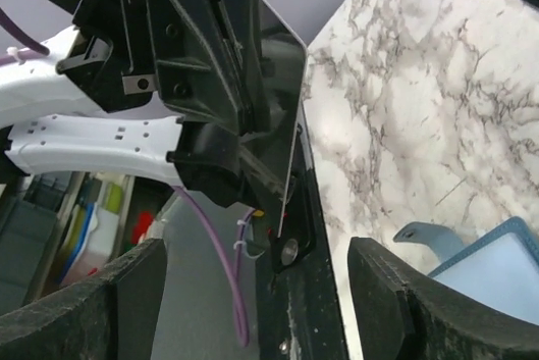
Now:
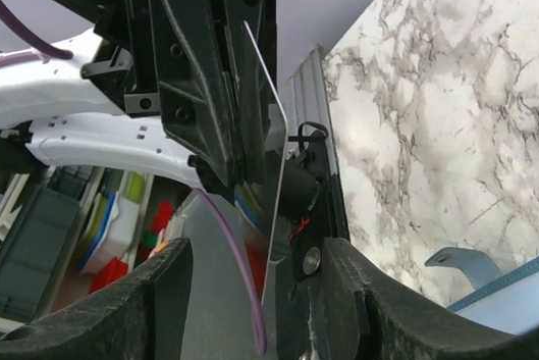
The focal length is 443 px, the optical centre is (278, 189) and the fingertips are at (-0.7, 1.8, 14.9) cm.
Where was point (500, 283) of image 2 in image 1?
[463, 254]
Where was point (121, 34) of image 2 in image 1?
[101, 24]
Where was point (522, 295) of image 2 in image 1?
[482, 262]
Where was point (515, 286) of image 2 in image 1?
[475, 254]
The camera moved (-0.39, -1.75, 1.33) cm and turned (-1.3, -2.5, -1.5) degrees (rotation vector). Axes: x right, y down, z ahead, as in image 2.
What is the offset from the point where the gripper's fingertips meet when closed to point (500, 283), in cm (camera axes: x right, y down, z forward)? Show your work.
Same point in image 1: (463, 254)
Lens distortion: small
Without the rotation = (463, 254) rotated by (1.3, 2.5, 1.5) degrees = (484, 250)
Shift in y = 250 - 283 = -33 px
Pixels from centre = 250 - 189 = 61 px
Depth = (focal length * move down - pixels from centre * move ahead) / shift = (443 * (-1.75) - 61 * 1.33) / (-33) = (-775.25 - 81.13) / (-33) = -856.38 / (-33) = 26.0 cm
Right of the camera = (x - centre x) * depth / focal length = (500 - 278) * 26.0 / 443 = 13.0 cm
Down from the camera = (y - centre y) * depth / focal length = (283 - 189) * 26.0 / 443 = 5.5 cm
Offset = (right, down, depth) - fingertips = (13.0, 5.5, 26.0) - (-0.7, 1.8, 14.9) = (13.7, 3.7, 11.1) cm
If I closed now, would that point be between the fingertips? no
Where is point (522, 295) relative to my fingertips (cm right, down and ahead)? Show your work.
Same point in image 1: (482, 262)
Lens distortion: small
Without the rotation = (482, 262) rotated by (1.3, 2.5, 1.5) degrees = (503, 259)
Shift in y = 259 - 295 = -36 px
Pixels from centre = 259 - 189 = 70 px
Depth = (focal length * move down - pixels from centre * move ahead) / shift = (443 * (-1.75) - 70 * 1.33) / (-36) = (-775.25 - 93.1) / (-36) = -868.35 / (-36) = 24.1 cm
Right of the camera = (x - centre x) * depth / focal length = (522 - 278) * 24.1 / 443 = 13.3 cm
Down from the camera = (y - centre y) * depth / focal length = (295 - 189) * 24.1 / 443 = 5.8 cm
Offset = (right, down, depth) - fingertips = (13.3, 5.8, 24.1) - (-0.7, 1.8, 14.9) = (14.0, 4.0, 9.2) cm
If I closed now, would that point be between the fingertips? no
